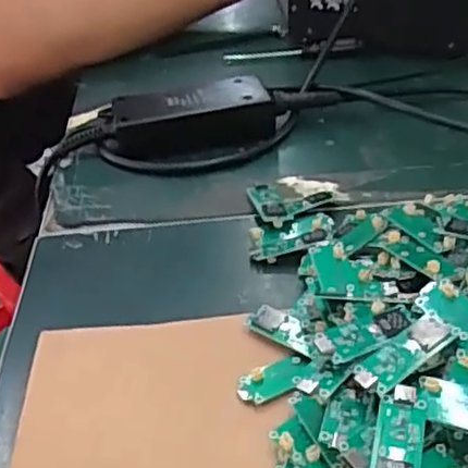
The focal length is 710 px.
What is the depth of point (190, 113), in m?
0.504
